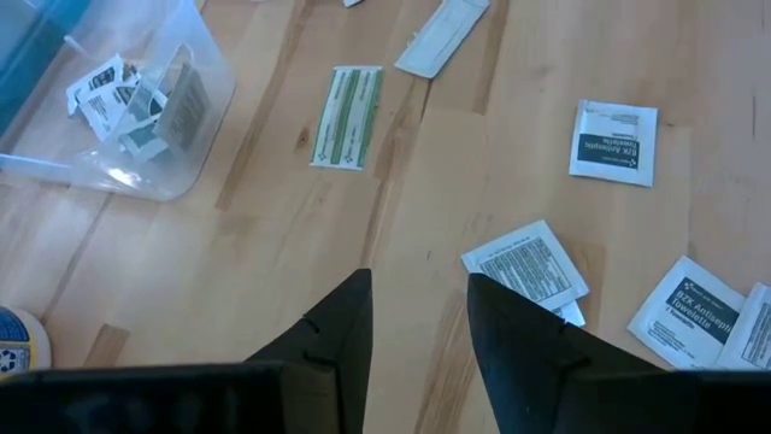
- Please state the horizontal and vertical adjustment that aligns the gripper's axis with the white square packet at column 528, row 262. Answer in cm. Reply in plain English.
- Aligning the claw with the white square packet at column 528, row 262 in the end effector's frame takes 7.3cm to the right and 4.8cm down.
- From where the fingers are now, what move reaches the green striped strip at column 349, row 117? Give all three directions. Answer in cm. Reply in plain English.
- 4.0cm to the left, 2.8cm up and 20.3cm forward, gripper frame.
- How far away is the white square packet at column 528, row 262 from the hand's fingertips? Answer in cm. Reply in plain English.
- I estimate 14.3cm.
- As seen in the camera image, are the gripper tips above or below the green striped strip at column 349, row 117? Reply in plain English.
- In the camera image, the gripper tips are below the green striped strip at column 349, row 117.
